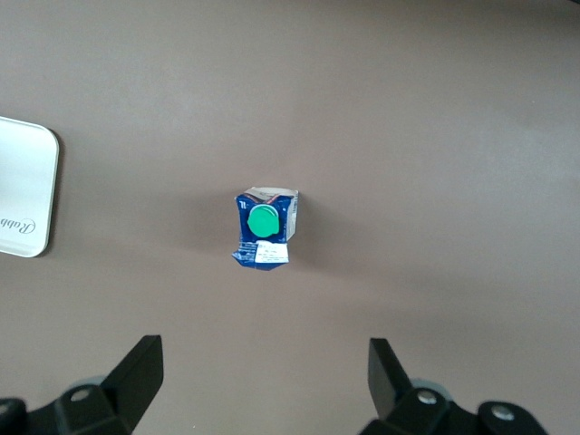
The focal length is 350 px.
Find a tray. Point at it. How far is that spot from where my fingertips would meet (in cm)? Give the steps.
Where the fingertips would meet: pixel (269, 346), depth ≈ 16.4 cm
Tray: pixel (27, 189), depth ≈ 57.3 cm
Forward = object depth - fingertip depth = 57.3 - 16.4 = 40.9 cm
Right of the fingertips ≈ -42.6 cm
Down from the fingertips ≈ -10.8 cm
Straight-line distance = √(forward² + right² + down²) = √(40.9² + (-42.6)² + (-10.8)²) = 60.0 cm
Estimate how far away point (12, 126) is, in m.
0.559
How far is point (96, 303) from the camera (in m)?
0.603
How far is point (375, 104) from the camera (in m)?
0.535
